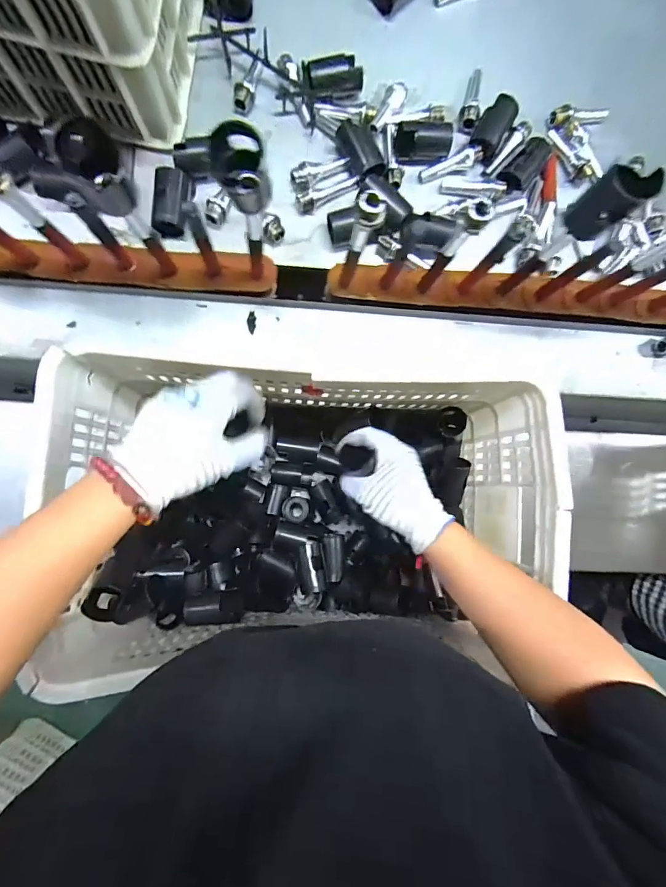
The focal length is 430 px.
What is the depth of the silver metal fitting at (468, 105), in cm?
57.6
